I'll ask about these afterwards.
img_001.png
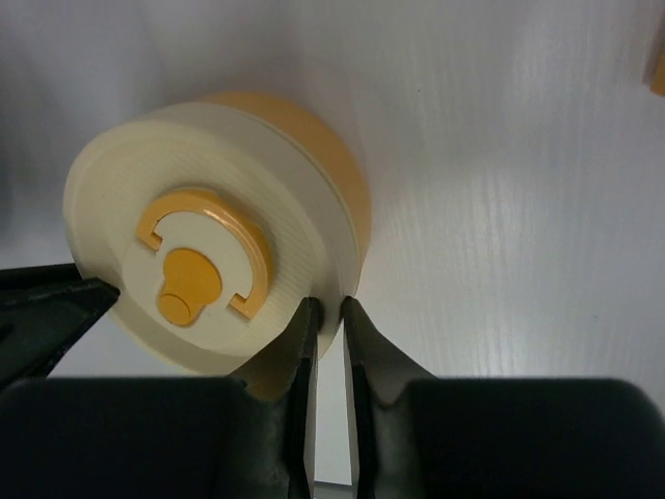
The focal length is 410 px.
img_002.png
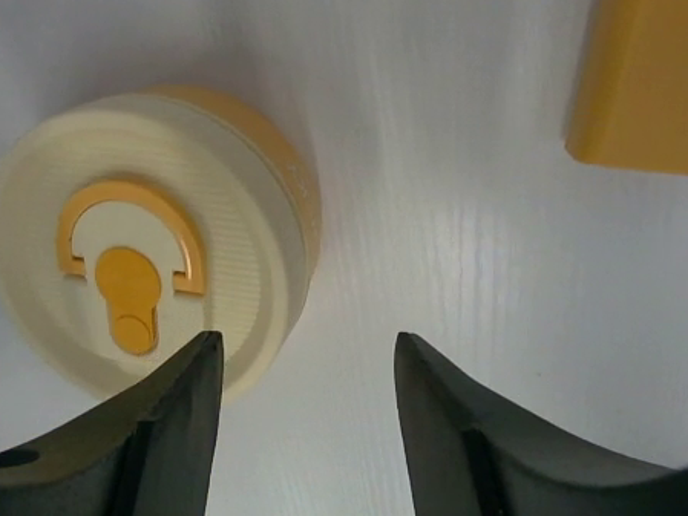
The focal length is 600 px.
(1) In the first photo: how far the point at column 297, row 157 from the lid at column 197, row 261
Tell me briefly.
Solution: About 5.2cm.
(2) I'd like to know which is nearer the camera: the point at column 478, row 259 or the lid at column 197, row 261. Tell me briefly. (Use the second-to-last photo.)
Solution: the lid at column 197, row 261
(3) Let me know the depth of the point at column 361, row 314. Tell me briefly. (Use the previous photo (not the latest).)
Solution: 12.3cm or so.
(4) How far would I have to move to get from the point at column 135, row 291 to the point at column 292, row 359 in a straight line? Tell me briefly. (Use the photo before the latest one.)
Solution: Straight line: 11.0cm.
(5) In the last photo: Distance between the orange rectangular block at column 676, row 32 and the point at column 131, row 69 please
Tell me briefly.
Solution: ~19.5cm
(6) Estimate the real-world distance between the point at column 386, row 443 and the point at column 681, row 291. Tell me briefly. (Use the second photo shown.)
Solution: Best guess: 14.9cm.
